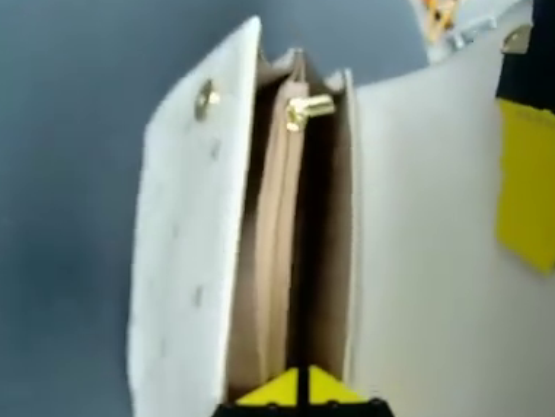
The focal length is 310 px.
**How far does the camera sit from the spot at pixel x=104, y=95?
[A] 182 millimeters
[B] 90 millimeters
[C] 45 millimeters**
[A]

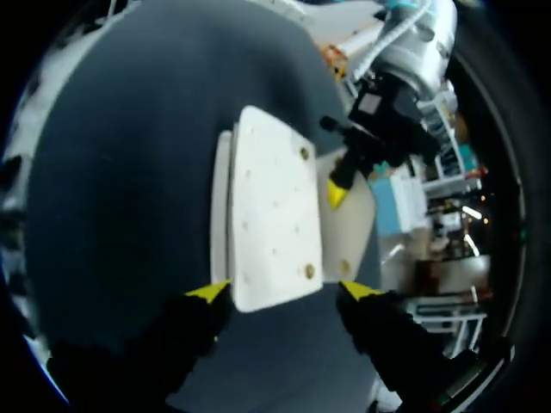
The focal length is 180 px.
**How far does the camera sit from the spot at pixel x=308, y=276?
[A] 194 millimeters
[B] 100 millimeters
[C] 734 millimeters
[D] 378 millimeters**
[A]

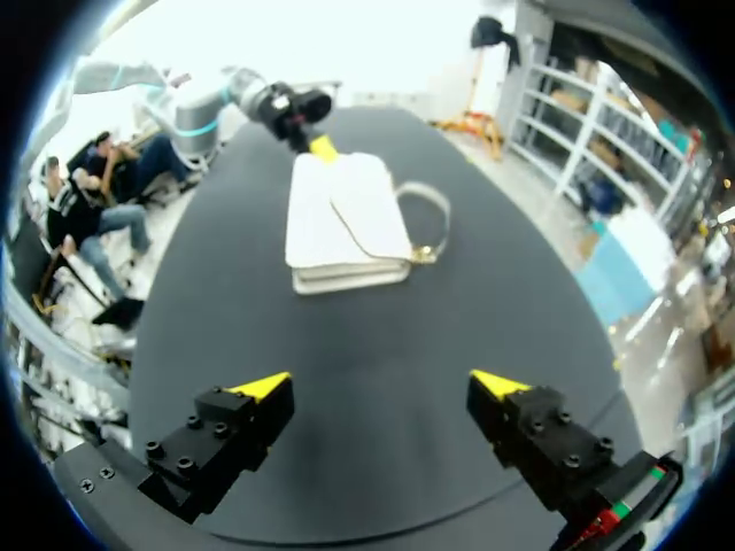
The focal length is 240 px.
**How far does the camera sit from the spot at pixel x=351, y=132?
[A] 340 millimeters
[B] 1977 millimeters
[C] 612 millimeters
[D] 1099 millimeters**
[C]

